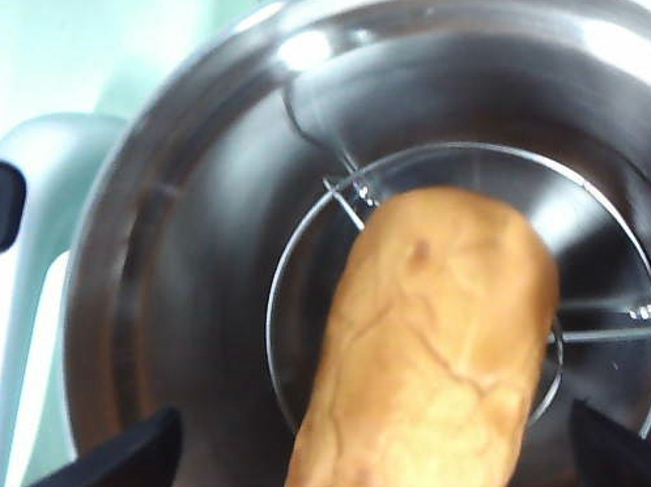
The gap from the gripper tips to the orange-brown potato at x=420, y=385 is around 19 mm.
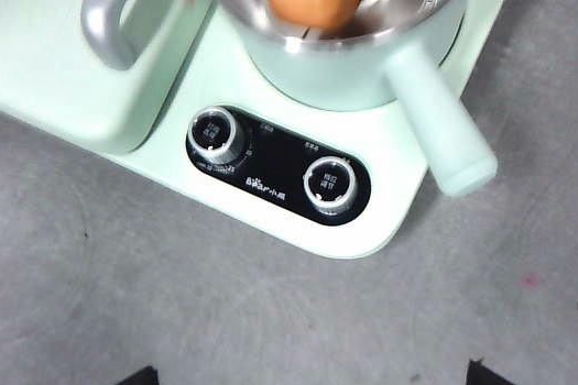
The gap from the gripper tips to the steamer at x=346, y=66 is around 201 mm.
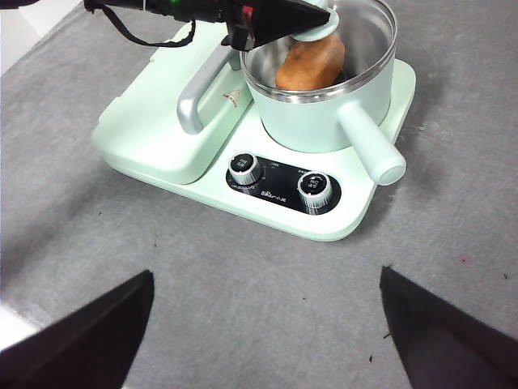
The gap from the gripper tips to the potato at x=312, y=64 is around 299 mm.
